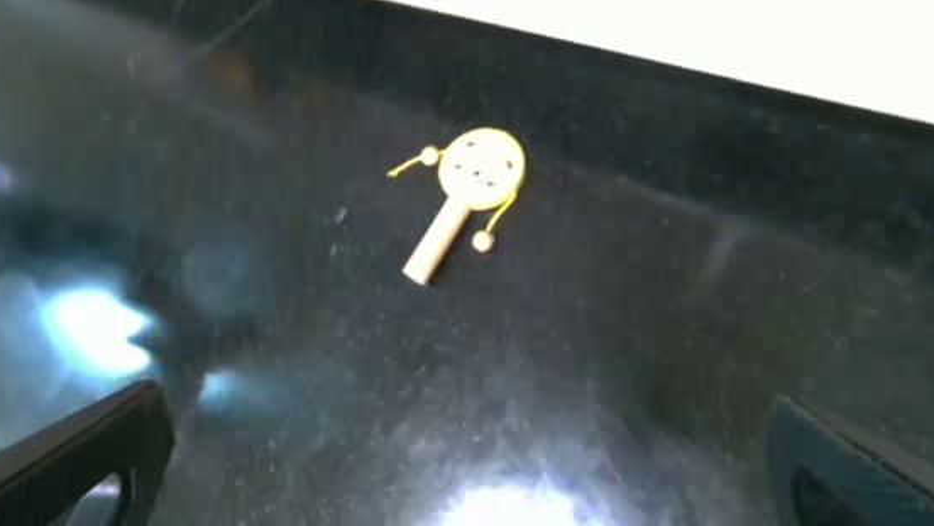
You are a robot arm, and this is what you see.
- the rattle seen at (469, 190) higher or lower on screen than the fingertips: Higher.
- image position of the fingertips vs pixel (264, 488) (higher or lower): Higher.
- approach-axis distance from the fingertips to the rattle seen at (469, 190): 22.1 cm.
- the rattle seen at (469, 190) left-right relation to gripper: Right.
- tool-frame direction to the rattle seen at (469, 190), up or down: Down.
